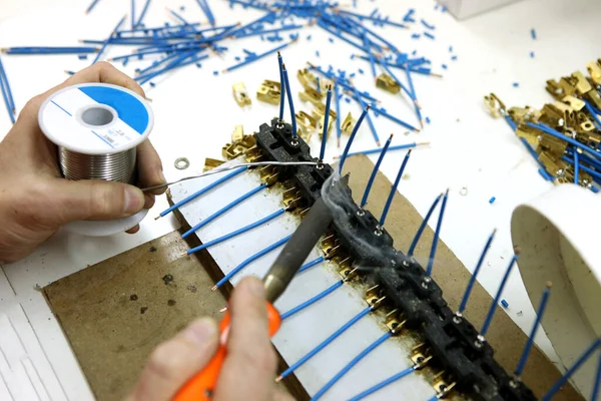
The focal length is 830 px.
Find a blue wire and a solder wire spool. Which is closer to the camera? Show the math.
Blue wire: at (237, 232), depth ≈ 48.6 cm
Solder wire spool: at (98, 139), depth ≈ 42.1 cm
Compare the depths: 42.1 < 48.6
Closer to the camera: solder wire spool
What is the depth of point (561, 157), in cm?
59.6
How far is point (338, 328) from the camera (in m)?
0.453
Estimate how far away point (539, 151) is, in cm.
60.2
